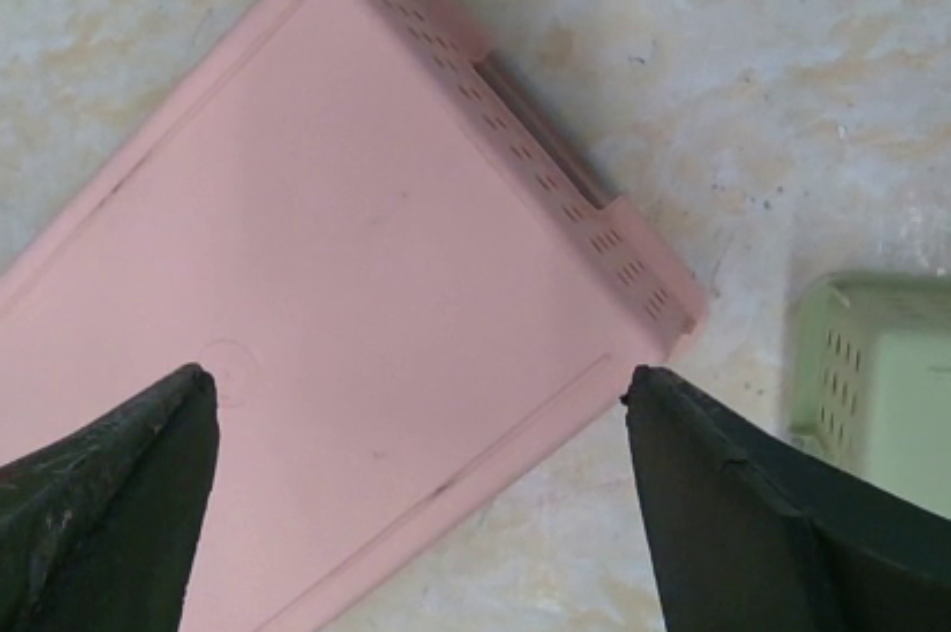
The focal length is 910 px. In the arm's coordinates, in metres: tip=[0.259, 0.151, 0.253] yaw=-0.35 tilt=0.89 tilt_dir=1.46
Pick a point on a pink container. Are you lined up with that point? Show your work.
Pink container: pixel (289, 319)
Where the gripper would land if lowered vertically: (566, 310)
Offset right in the image ≈ -0.101 m
Offset up in the image ≈ -0.006 m
Image right, in the arm's axes = (cos(yaw), sin(yaw)) = (cos(-0.35), sin(-0.35)) = (0.939, -0.343)
Image up, in the arm's axes = (-sin(yaw), cos(yaw)) = (0.343, 0.939)
Move = offset right × image right + offset up × image up = -0.101 × (0.939, -0.343) + (-0.006) × (0.343, 0.939) = (-0.097, 0.029) m
Target = tip + move = (0.259, 0.151) + (-0.097, 0.029) = (0.162, 0.180) m
Length of the move = √((-0.097)² + 0.029²) = 0.101 m
Lined up (within 0.02 m)? 0.101 ≥ 0.02, so no
